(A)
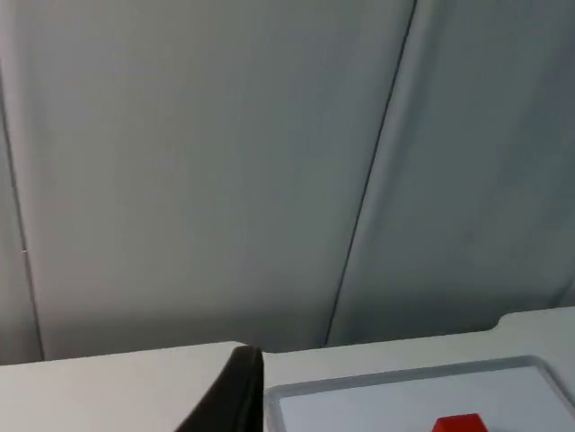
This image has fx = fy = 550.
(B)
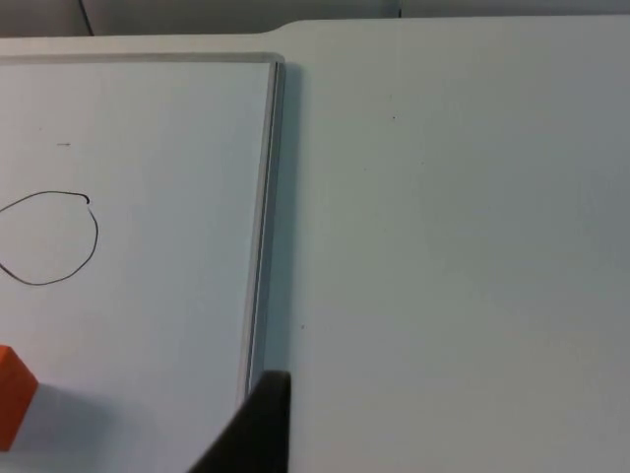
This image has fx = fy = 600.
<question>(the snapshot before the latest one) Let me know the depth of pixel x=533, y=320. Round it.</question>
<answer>84 cm</answer>
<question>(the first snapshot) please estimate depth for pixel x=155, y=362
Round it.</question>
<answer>69 cm</answer>
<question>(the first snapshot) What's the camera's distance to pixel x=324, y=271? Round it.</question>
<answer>74 cm</answer>
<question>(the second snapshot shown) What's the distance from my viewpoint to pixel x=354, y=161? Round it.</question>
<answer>56 cm</answer>
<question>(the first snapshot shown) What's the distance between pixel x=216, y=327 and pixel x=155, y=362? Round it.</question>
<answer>10 cm</answer>
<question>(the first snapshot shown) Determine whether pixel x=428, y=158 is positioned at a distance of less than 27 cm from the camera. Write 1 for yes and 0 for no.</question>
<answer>0</answer>
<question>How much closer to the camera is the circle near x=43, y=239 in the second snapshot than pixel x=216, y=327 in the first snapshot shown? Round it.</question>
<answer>26 cm</answer>
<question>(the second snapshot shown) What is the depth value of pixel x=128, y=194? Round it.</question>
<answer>53 cm</answer>
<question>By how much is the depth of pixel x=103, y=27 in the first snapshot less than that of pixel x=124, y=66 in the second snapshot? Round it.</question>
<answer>16 cm</answer>
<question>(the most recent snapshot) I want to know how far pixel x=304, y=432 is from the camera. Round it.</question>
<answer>39 cm</answer>
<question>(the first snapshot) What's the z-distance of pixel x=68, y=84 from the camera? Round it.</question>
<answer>52 cm</answer>
